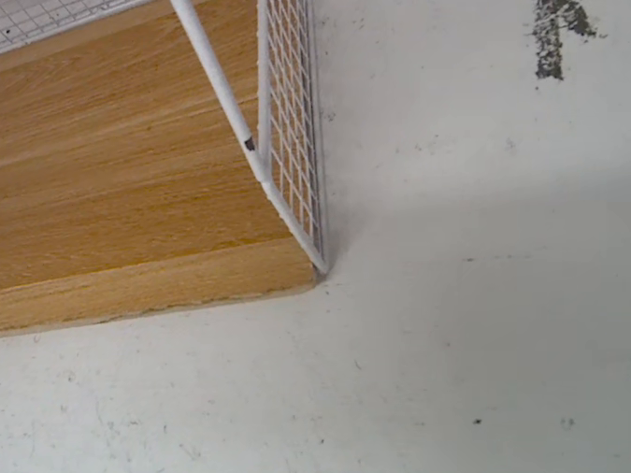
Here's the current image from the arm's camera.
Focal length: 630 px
**Question:** Where along the depth axis is the spot at pixel (626, 124), counting from the camera? Measure in mm. No need to be exact. Number only.
**Answer:** 277

**Question:** Depth of the spot at pixel (575, 34) from the viewer? Measure in mm. No need to be exact. Number only.
**Answer:** 299

**Question:** What's the spatial distance between the spot at pixel (575, 34) and the spot at pixel (241, 419)? Measure in mm. No need to be exact. Number only.
**Answer:** 210

**Question:** I need to know which is nearer the camera, the spot at pixel (133, 28) or the spot at pixel (608, 176).
**Answer:** spot at pixel (608, 176)

**Question:** Depth reading at the spot at pixel (440, 280)? Measure in mm. No need to be exact. Number only.
**Answer:** 268

**Question:** How far is the spot at pixel (133, 28) from the spot at pixel (440, 280)? Measure in mm. No need to be exact. Number only.
**Answer:** 226

**Question:** How far away from the viewer does the spot at pixel (241, 419) sit? Measure in mm. No need to be exact. Number only.
**Answer:** 263

**Question:** Would you say the spot at pixel (493, 146) lies more than 200 mm from where the camera is? (Y/N)
**Answer:** Y

